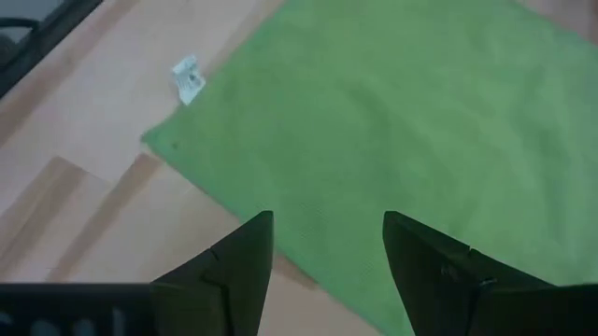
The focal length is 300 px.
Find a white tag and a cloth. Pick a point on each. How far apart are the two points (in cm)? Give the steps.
White tag: pixel (188, 77), depth ≈ 21.5 cm
Cloth: pixel (392, 121), depth ≈ 21.9 cm
Gap in the image plane ≈ 15.0 cm
Depth gap = 21.9 − 21.5 = 0.4 cm
Distance = √(gap in the image plane² + depth gap²) = √(15.0² + 0.4²) = 15.0 cm
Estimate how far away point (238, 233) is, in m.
0.084
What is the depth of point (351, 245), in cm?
18.6
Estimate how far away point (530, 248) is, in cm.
19.7
